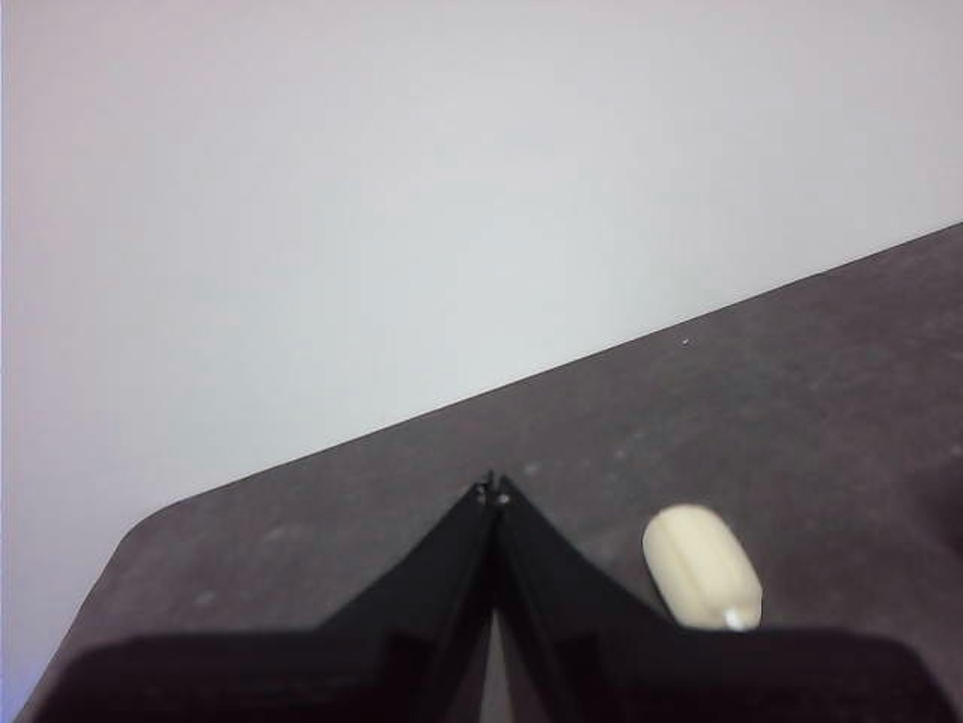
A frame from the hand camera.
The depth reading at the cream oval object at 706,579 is 15.1 inches.
